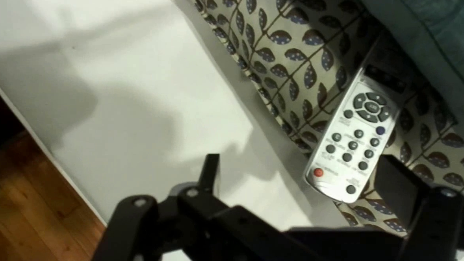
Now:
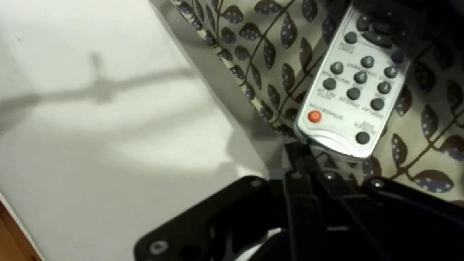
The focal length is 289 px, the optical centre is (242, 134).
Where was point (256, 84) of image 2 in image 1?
[281, 108]
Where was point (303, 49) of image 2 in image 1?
[320, 91]
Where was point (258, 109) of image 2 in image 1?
[280, 124]
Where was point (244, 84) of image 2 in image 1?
[270, 104]
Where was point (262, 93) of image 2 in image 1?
[285, 115]
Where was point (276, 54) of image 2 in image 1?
[299, 91]
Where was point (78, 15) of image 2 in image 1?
[121, 26]
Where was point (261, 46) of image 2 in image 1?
[287, 83]
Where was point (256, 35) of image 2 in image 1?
[284, 74]
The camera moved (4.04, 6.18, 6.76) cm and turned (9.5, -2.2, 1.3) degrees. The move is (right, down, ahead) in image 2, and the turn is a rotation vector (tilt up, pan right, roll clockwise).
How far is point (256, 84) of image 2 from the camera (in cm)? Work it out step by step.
Match in image 1: (281, 108)
Lens distortion: small
Without the rotation = (281, 108) rotated by (-9.5, 2.2, -1.3) degrees = (292, 155)
Parallax in y = 155 - 84 = 71 px
Pixels from centre = 155 - 134 = 21 px
Depth = (focal length × move down - pixels from centre × move ahead) / parallax = (289 × 6.18 - 21 × 6.76) / 71 = (1786.02 - 141.96) / 71 = 1644.06 / 71 = 23.2 cm
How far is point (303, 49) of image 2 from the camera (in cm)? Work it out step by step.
Match in image 1: (320, 91)
Lens distortion: small
Without the rotation = (320, 91) rotated by (-9.5, 2.2, -1.3) degrees = (331, 137)
Parallax in y = 137 - 49 = 88 px
Pixels from centre = 137 - 134 = 3 px
Depth = (focal length × move down - pixels from centre × move ahead) / parallax = (289 × 6.18 - 3 × 6.76) / 88 = (1786.02 - 20.28) / 88 = 1765.74 / 88 = 20.1 cm
